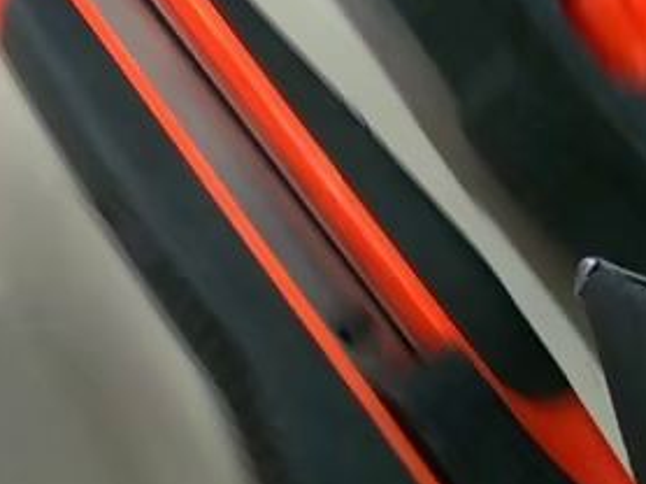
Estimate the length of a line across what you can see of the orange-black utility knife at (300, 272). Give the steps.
True size ≈ 3.4 cm
Edges: (184, 338), (427, 200)
Size in pixels = √((427 − 184)² + (338 − 200)²) = 279 px
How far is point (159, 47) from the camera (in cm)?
11.6
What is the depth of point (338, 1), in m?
0.14
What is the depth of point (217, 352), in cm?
10.1
